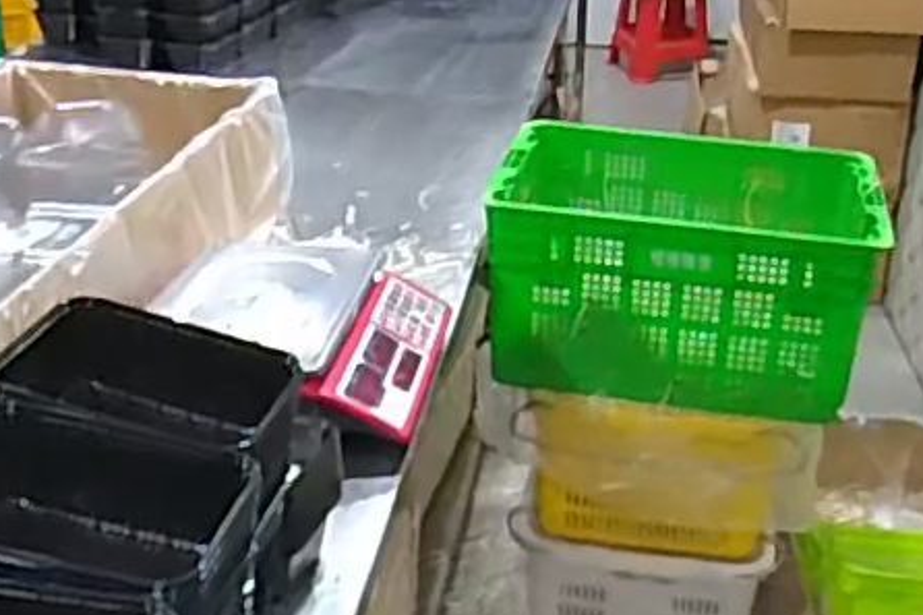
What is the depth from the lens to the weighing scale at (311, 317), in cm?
137.5
